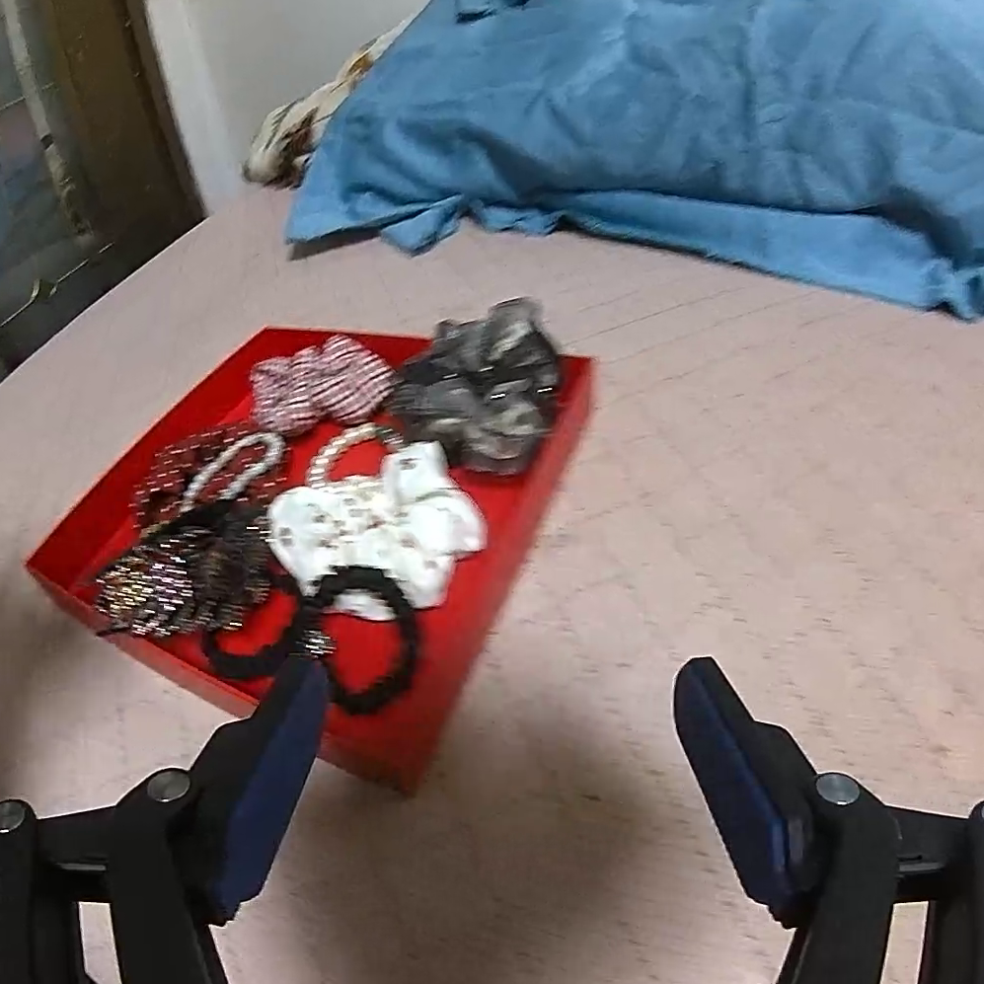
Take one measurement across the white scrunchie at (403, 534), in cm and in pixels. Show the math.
True span ≈ 8.6 cm
Edges: (288, 574), (477, 506)
Span in pixels = √((477 - 288)² + (574 - 506)²) = 201 px
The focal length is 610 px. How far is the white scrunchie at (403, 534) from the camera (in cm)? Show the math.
Distance from the camera = focal length × true span / span in pixels = 610 × 8.6 / 201 = 26.1 cm
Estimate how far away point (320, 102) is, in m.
0.688
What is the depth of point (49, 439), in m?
0.410
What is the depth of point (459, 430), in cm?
28.0
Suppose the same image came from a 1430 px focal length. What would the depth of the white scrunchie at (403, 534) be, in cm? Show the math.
Distance from the camera = focal length × true span / span in pixels = 1430 × 8.6 / 201 = 61.2 cm
